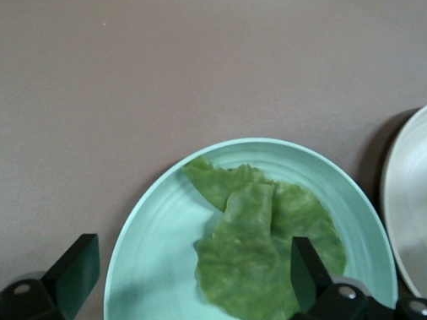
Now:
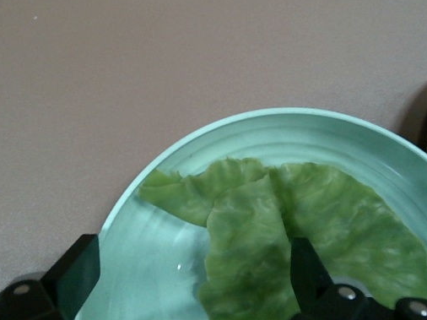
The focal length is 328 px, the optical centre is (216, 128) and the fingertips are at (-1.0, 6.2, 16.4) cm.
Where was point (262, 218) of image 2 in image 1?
[264, 210]
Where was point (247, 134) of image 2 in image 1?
[260, 152]
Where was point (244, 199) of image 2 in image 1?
[257, 194]
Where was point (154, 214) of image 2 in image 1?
[183, 188]
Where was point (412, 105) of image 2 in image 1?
[377, 133]
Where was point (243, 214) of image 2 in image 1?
[253, 203]
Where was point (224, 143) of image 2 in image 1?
[243, 153]
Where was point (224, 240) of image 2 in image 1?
[236, 215]
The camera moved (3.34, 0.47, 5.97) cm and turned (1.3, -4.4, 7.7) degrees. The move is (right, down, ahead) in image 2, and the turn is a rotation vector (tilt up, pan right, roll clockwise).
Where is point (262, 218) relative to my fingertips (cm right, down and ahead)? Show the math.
Same point in image 1: (264, 210)
Lens distortion: small
Corrected for the turn = (264, 210) rotated by (-1.3, 4.4, -7.7) degrees = (302, 210)
Disparity in x = 302 − 262 = 40 px
Pixels from centre = 302 − 216 = 86 px
Depth = (focal length × move right − pixels from centre × move ahead) / disparity = (328 × 3.34 − 86 × 5.97) / 40 = (1095.52 − 513.42) / 40 = 582.1 / 40 = 14.6 cm
Right of the camera = (x − centre x) × depth / focal length = (262 − 216) × 14.6 / 328 = 2.0 cm
Down from the camera = (y − centre y) × depth / focal length = (218 − 128) × 14.6 / 328 = 4.0 cm
From the fingertips = (right, down, depth) − fingertips = (2.0, 4.0, 14.6) − (-1.0, 6.2, 16.4) = (3.0, -2.2, -1.8) cm
Between the fingers? no
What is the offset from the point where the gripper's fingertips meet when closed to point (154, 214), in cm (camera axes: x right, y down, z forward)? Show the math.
Same point in image 1: (183, 188)
Lens distortion: small
Corrected for the turn = (183, 188) rotated by (-1.3, 4.4, -7.7) degrees = (217, 198)
Disparity in x = 217 − 154 = 63 px
Pixels from centre = 217 − 216 = 1 px
Depth = (focal length × move right − pixels from centre × move ahead) / disparity = (328 × 3.34 − 1 × 5.97) / 63 = (1095.52 − 5.97) / 63 = 1089.55 / 63 = 17.3 cm
Right of the camera = (x − centre x) × depth / focal length = (154 − 216) × 17.3 / 328 = -3.3 cm
Down from the camera = (y − centre y) × depth / focal length = (214 − 128) × 17.3 / 328 = 4.5 cm
From the fingertips = (right, down, depth) − fingertips = (-3.3, 4.5, 17.3) − (-1.0, 6.2, 16.4) = (-2.3, -1.7, 0.9) cm
Between the fingers? maybe
